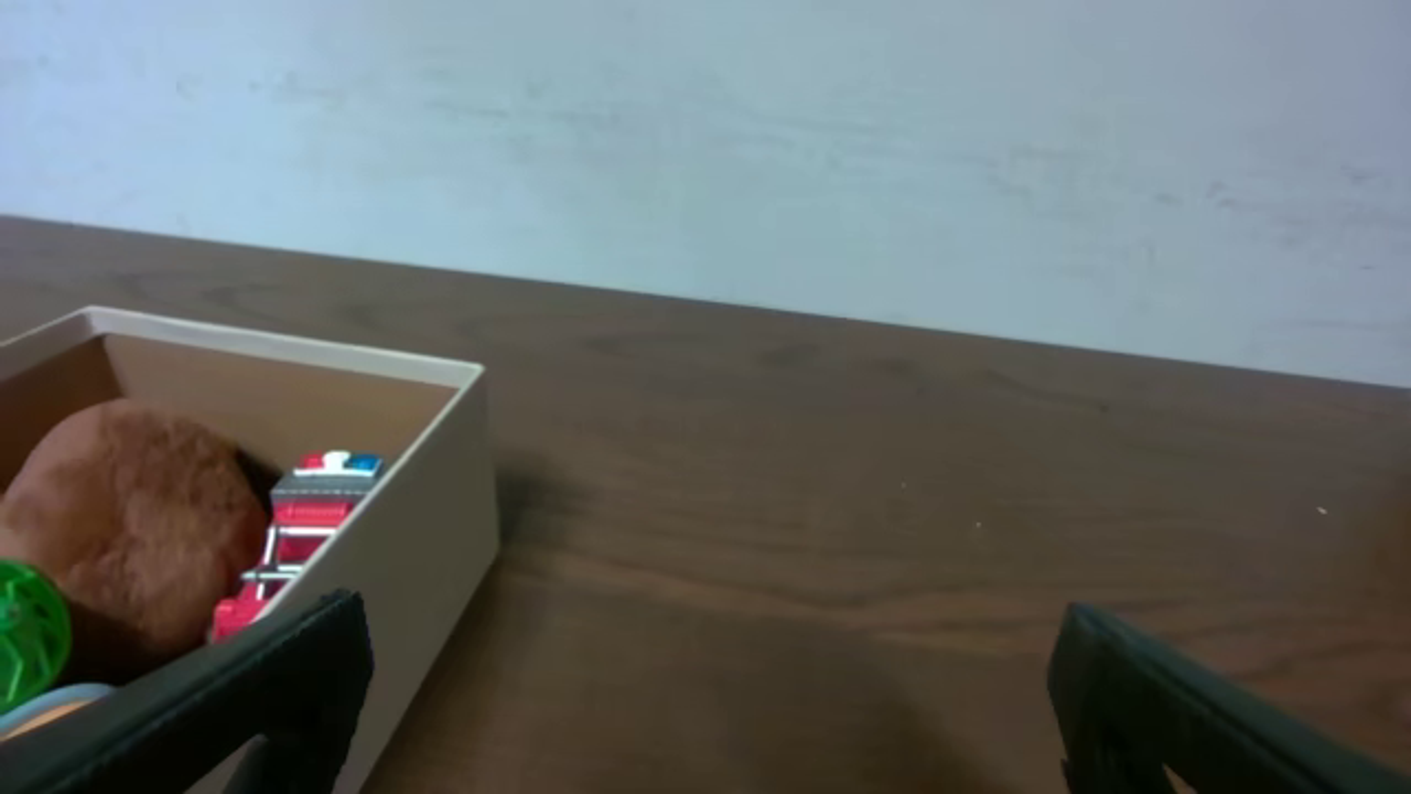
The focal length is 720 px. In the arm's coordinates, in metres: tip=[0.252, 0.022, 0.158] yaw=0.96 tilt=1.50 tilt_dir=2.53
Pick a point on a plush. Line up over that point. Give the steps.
Plush: pixel (128, 506)
Going straight down, the gripper lands: below the picture
Gap right in the picture ≈ -0.194 m
Gap up in the picture ≈ 0.128 m
Picture right, in the arm's axes = (cos(yaw), sin(yaw)) = (cos(0.96), sin(0.96)) = (0.574, 0.819)
Picture up, in the arm's axes = (-sin(yaw), cos(yaw)) = (-0.819, 0.574)
Move = gap right × picture right + gap up × picture up = -0.194 × (0.574, 0.819) + 0.128 × (-0.819, 0.574) = (-0.216, -0.085) m
Target = tip + move = (0.252, 0.022) + (-0.216, -0.085) = (0.036, -0.063) m
Distance to move = √((-0.216)² + (-0.085)²) = 0.232 m
Lined up before moving (within 0.02 m)? 0.232 ≥ 0.02, so no
